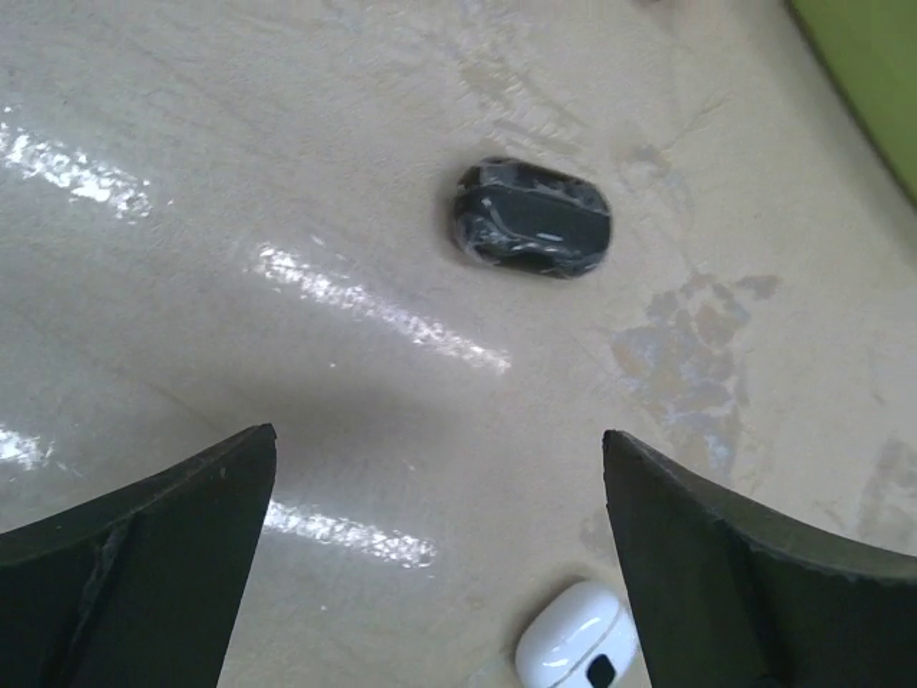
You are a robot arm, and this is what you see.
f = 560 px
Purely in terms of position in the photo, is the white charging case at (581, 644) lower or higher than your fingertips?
lower
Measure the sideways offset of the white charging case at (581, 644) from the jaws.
right by 5.3 centimetres
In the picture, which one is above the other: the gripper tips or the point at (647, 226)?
the point at (647, 226)
